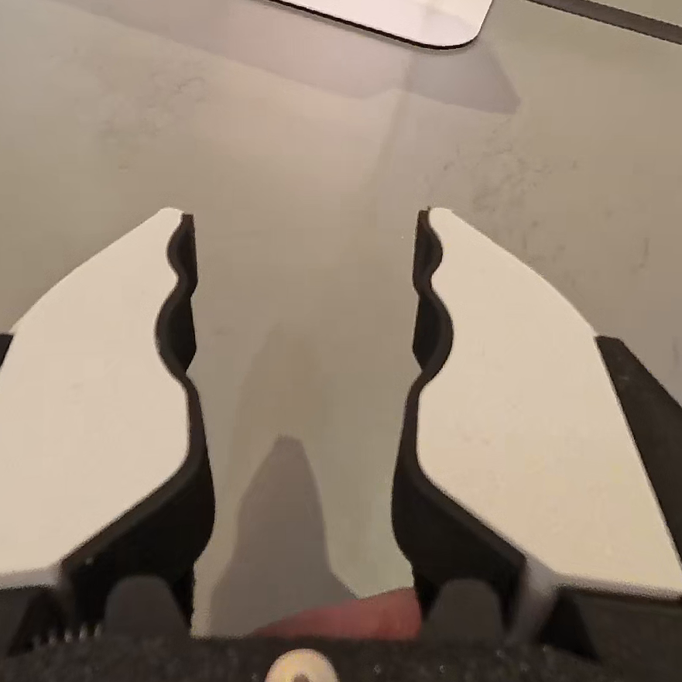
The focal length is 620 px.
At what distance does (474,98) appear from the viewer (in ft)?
1.009

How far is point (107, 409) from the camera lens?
0.079 meters

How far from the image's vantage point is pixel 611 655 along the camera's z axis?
0.200 feet

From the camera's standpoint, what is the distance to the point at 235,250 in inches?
9.05

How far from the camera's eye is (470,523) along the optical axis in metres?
0.070

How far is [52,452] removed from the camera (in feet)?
0.243

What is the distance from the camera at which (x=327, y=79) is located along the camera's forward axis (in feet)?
0.977

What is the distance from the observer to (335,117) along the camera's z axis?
0.282 metres
